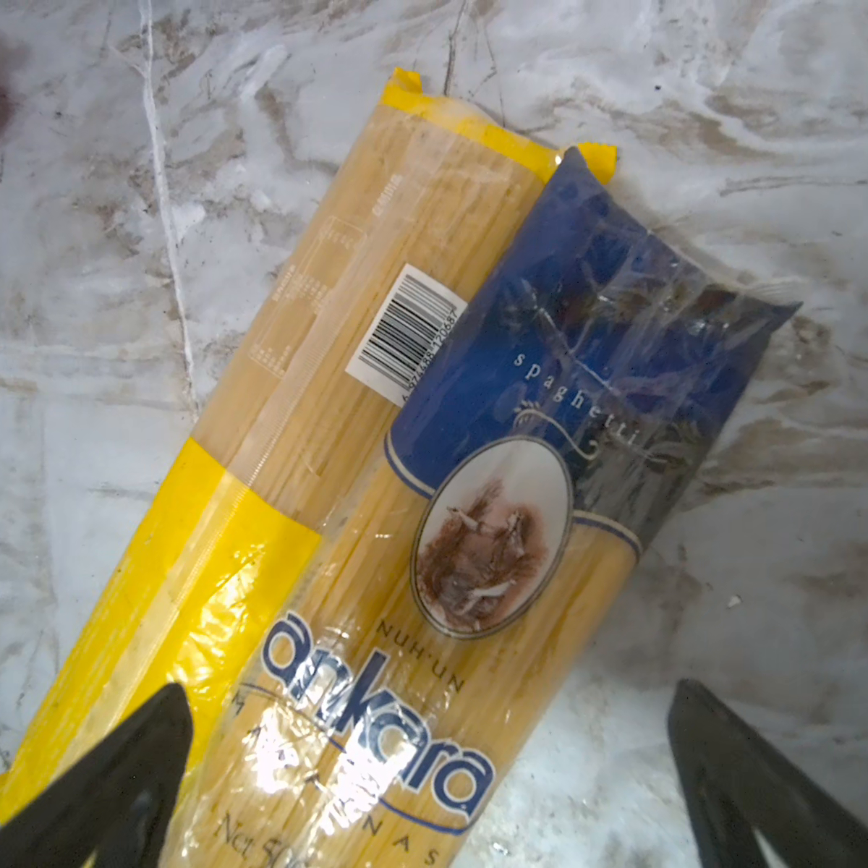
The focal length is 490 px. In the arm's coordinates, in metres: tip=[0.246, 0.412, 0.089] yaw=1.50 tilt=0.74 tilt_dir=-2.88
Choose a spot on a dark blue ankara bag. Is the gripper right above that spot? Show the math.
Dark blue ankara bag: at (498, 526)
Spot straight below the gripper: (468, 661)
Error right in the picture ≈ 0.011 m
Error up in the picture ≈ 0.034 m
Picture right, in the arm's axes = (cos(yaw), sin(yaw)) = (cos(1.50), sin(1.50)) = (0.071, 0.997)
Picture up, in the arm's axes = (-sin(yaw), cos(yaw)) = (-0.997, 0.071)
Move = error right * picture right + error up * picture up = 0.011 * (0.071, 0.997) + 0.034 * (-0.997, 0.071) = (-0.033, 0.013) m
Target = tip + move = (0.246, 0.412) + (-0.033, 0.013) = (0.213, 0.425) m
Distance to move = sqrt((-0.033)^2 + 0.013^2) = 0.035 m
Lined up (within 0.02 m)? 0.035 >= 0.02, so no
